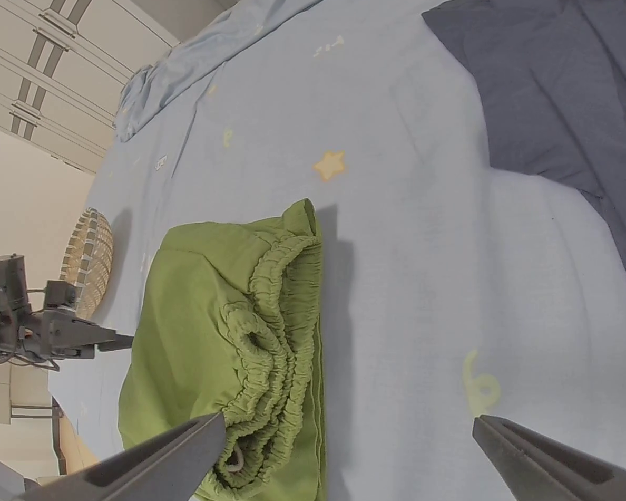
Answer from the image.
- Compare point column 407, row 417 with point column 280, row 293: which one is closer to the camera?
- Point column 407, row 417
- Is it the case that point column 480, row 67 lies farther from the camera than point column 419, row 68?
- Nope
- Would you say point column 357, row 296 sits under 9 cm away from the camera?
- Nope
- Give me the depth of point column 444, row 431.
- 13.2 cm
- the depth at point column 333, row 181?
- 25.5 cm
